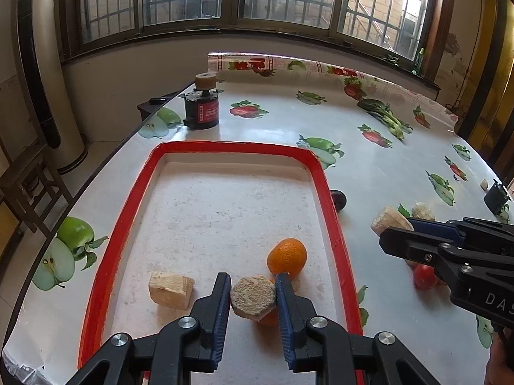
If the arm picks up the orange at (286, 257) and sets it down on the tomato at (425, 279), is its sideways motion in the image rightward?
yes
To pan the camera from the orange at (286, 257) toward the tomato at (425, 279), which way should it turn, right or left?
right
If this photo were flipped vertically, which side would the red-rimmed tray at (170, 161) be on, left or right?
left
